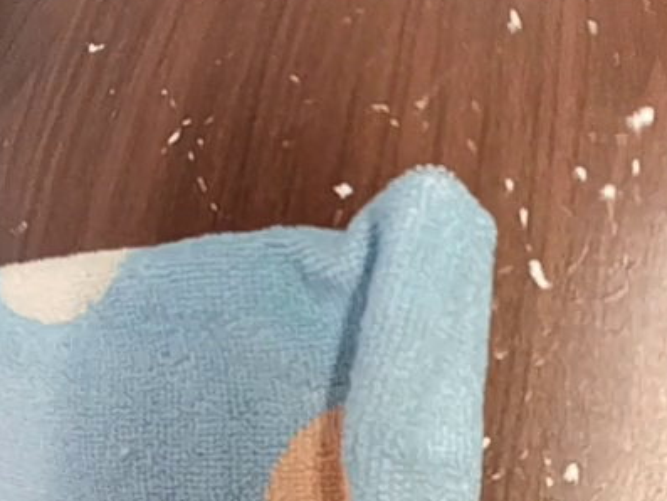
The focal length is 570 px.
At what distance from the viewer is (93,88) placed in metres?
0.16

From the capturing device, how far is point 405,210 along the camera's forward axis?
95 millimetres

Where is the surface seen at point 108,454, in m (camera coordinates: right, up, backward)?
(-0.046, -0.040, -0.103)

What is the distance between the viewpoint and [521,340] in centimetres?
10.5

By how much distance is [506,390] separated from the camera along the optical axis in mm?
102

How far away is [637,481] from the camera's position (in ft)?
0.29

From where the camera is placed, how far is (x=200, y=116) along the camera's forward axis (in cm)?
14.3

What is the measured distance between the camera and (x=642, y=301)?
0.10 m

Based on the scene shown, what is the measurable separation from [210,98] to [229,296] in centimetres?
6.3

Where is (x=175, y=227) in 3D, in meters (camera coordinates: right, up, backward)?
(-0.038, 0.006, -0.132)

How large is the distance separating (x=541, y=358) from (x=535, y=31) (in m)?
0.08

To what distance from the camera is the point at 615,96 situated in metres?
0.12

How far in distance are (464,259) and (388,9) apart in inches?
3.21

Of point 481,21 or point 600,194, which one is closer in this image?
point 600,194

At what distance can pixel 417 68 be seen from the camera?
0.13 meters

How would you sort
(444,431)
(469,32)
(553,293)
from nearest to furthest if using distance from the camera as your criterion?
(444,431), (553,293), (469,32)

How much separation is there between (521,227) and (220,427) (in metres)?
0.07

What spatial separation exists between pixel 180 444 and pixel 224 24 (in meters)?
0.11

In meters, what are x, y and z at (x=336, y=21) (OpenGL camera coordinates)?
(0.000, 0.061, -0.144)

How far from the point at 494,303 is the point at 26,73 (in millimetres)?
169

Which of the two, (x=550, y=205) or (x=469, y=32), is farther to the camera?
(x=469, y=32)

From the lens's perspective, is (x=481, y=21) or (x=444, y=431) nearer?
(x=444, y=431)

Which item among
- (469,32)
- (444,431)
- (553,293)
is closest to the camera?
(444,431)
